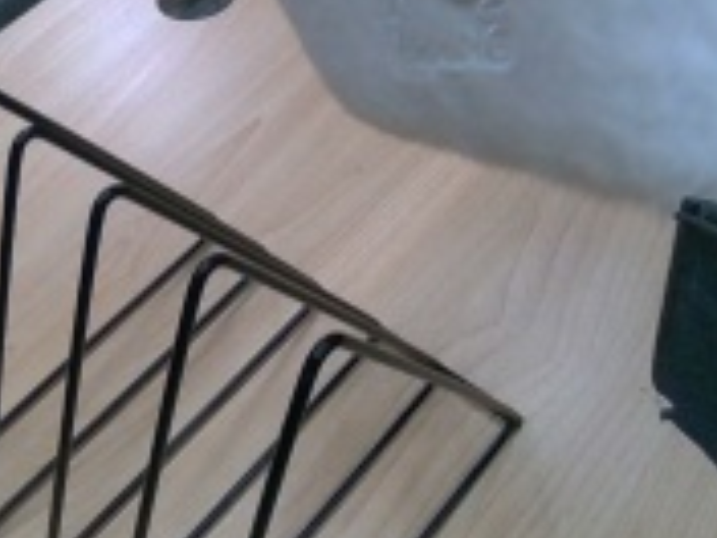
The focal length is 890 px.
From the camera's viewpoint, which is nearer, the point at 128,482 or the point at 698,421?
the point at 698,421

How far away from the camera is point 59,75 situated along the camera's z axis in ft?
1.581

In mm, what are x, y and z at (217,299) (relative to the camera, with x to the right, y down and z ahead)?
(-63, 13, 389)

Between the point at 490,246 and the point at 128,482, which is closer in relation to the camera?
the point at 128,482

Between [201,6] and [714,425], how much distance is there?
18.48 inches

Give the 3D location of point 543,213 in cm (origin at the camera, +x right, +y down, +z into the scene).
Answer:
(8.0, -2.5, 41.3)

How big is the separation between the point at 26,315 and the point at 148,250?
63 mm

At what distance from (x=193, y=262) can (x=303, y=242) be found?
0.051 m

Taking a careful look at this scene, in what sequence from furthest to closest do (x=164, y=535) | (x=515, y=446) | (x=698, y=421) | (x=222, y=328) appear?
(x=222, y=328) → (x=515, y=446) → (x=164, y=535) → (x=698, y=421)

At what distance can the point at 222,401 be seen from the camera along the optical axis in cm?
35.8

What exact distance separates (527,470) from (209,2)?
1.068 ft

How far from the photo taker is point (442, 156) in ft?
1.428

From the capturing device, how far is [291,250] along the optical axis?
0.404m

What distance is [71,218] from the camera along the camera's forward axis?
42.0 cm

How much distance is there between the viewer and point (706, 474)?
342 mm

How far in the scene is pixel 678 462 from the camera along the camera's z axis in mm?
345

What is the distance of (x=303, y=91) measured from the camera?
18.31 inches

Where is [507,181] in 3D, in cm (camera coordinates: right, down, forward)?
(6.6, -4.1, 42.4)

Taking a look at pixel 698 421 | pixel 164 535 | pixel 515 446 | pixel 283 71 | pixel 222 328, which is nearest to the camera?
pixel 698 421

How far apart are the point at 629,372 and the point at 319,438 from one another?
0.398 feet

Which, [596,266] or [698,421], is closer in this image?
[698,421]

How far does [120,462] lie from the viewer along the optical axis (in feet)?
1.134

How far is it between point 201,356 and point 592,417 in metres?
0.154
